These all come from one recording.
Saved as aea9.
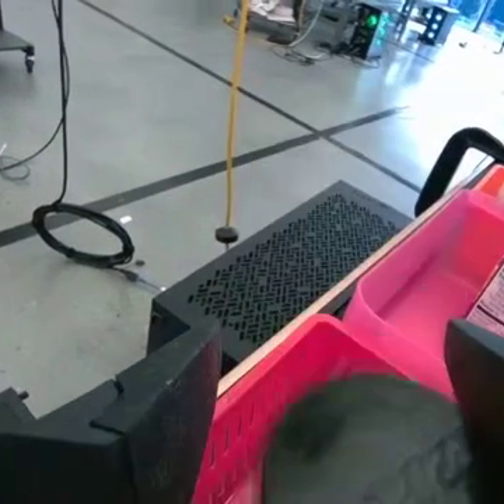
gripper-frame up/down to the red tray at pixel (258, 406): Down by 49 millimetres.
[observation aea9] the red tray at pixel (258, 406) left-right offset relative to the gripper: Left by 21 millimetres.
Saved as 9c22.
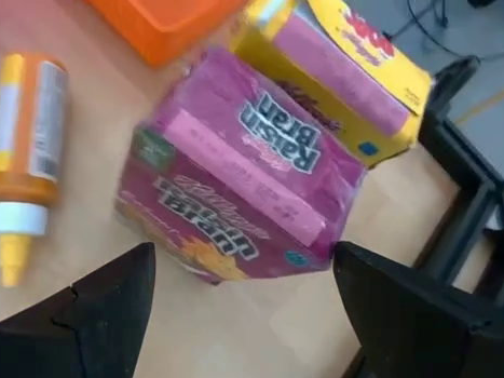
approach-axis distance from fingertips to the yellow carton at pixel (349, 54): 30 millimetres.
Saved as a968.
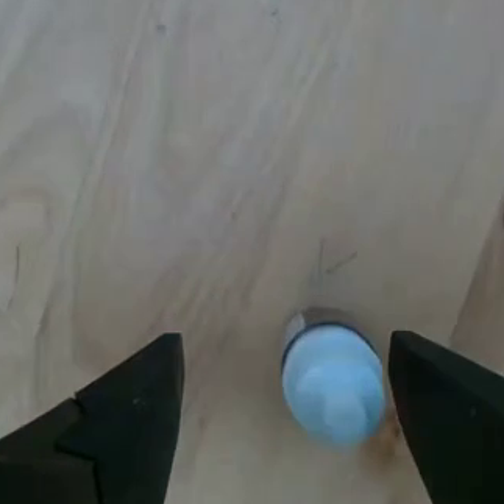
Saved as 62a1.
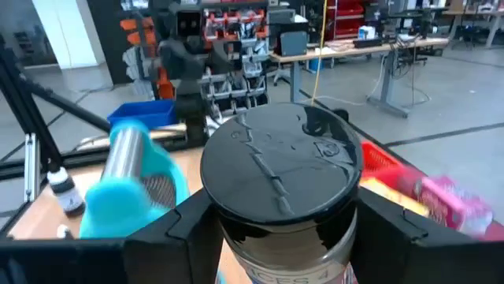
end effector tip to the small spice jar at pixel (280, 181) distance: 45 millimetres.
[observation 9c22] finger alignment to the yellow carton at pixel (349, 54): Right by 36 millimetres, then up by 59 millimetres.
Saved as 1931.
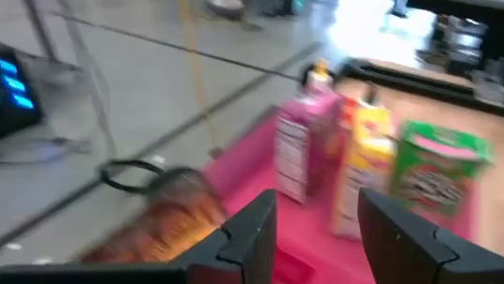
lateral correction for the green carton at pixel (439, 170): Right.
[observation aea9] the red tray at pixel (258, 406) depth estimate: 160 millimetres.
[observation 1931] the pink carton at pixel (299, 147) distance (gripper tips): 209 millimetres.
